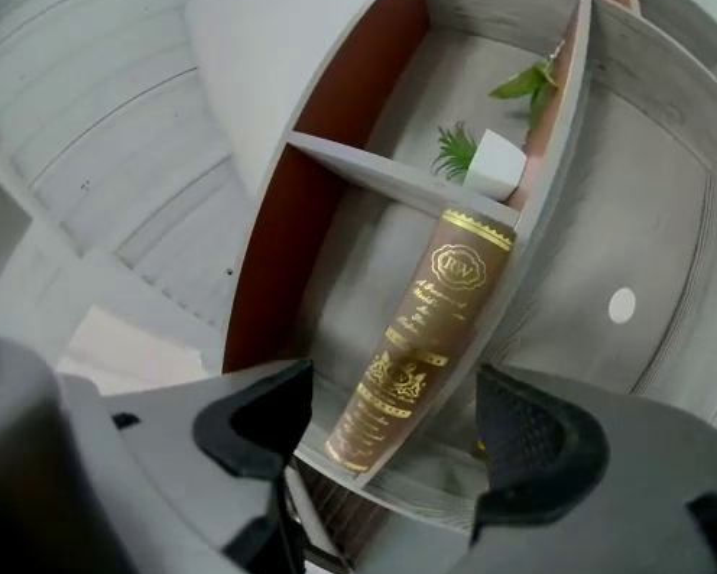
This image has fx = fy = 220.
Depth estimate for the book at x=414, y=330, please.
About 4.9 inches

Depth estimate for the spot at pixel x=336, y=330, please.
About 13.1 inches

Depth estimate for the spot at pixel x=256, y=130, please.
About 40.0 inches

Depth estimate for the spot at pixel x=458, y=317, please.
About 4.5 inches

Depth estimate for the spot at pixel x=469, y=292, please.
About 4.3 inches

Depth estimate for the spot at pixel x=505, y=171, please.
About 5.7 inches

